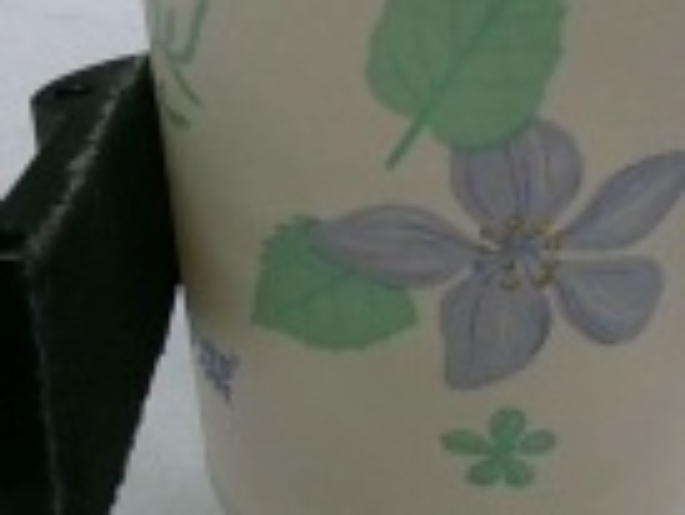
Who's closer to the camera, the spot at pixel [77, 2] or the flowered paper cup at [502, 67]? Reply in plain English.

The nearer one is the flowered paper cup at [502, 67].

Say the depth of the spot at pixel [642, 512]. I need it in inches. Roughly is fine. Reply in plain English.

I'd say 4 in.

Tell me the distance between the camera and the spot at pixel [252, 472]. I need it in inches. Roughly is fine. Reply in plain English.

Approximately 4 in.

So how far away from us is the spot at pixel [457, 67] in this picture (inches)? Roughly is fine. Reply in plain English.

That's 3 in.

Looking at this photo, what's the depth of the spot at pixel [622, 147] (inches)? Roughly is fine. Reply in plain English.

It's 3 in away.

